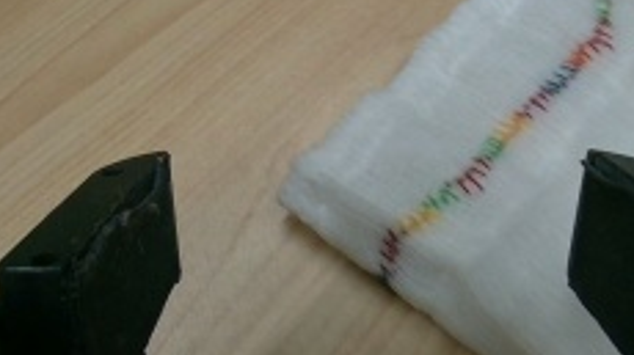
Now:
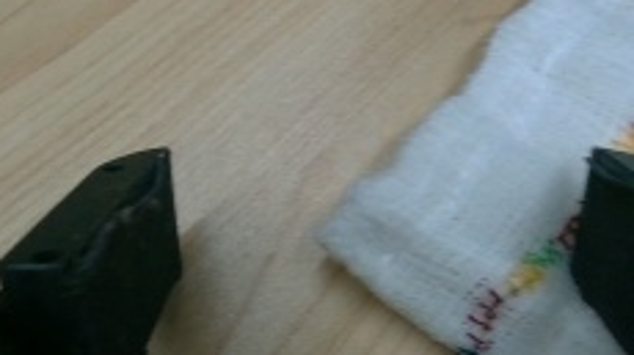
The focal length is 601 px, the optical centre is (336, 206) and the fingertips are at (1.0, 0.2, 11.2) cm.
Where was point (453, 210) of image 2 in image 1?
[365, 167]
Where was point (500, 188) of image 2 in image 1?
[402, 149]
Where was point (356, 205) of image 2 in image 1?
[297, 170]
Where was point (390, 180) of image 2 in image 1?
[321, 150]
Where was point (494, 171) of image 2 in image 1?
[399, 139]
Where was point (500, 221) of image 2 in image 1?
[400, 172]
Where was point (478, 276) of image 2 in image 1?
[379, 218]
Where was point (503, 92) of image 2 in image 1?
[417, 86]
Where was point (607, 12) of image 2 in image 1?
[504, 28]
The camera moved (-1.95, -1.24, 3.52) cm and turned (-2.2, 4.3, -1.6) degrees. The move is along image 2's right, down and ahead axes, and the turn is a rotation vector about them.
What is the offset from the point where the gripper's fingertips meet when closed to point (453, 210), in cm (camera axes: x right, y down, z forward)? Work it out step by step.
In image 1: (365, 167)
Lens distortion: small
With the camera's turn undone = (365, 167) rotated by (2.2, -4.3, 1.6) degrees = (321, 144)
Disparity in x = 321 - 453 = -132 px
Pixels from centre = 321 - 336 = -15 px
Depth = (focal length * move right - pixels from centre * move ahead) / disparity = (601 * (-1.95) - (-15) * 3.52) / (-132) = (-1171.95 - (-52.8)) / (-132) = -1119.15 / (-132) = 8.5 cm
Right of the camera = (x - centre x) * depth / focal length = (453 - 336) * 8.5 / 601 = 1.7 cm
Down from the camera = (y - centre y) * depth / focal length = (210 - 206) * 8.5 / 601 = 0.1 cm
Offset = (right, down, depth) - fingertips = (1.7, 0.1, 8.5) - (1.0, 0.2, 11.2) = (0.7, -0.1, -2.7) cm
Between the fingers? maybe
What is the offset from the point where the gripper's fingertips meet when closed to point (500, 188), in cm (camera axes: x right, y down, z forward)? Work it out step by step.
In image 1: (402, 149)
Lens distortion: small
With the camera's turn undone = (402, 149) rotated by (2.2, -4.3, 1.6) degrees = (359, 127)
Disparity in x = 359 - 500 = -141 px
Pixels from centre = 359 - 336 = 23 px
Depth = (focal length * move right - pixels from centre * move ahead) / disparity = (601 * (-1.95) - 23 * 3.52) / (-141) = (-1171.95 - 80.96) / (-141) = -1252.91 / (-141) = 8.9 cm
Right of the camera = (x - centre x) * depth / focal length = (500 - 336) * 8.9 / 601 = 2.4 cm
Down from the camera = (y - centre y) * depth / focal length = (188 - 206) * 8.9 / 601 = -0.3 cm
Offset = (right, down, depth) - fingertips = (2.4, -0.3, 8.9) - (1.0, 0.2, 11.2) = (1.4, -0.5, -2.3) cm
Between the fingers? maybe
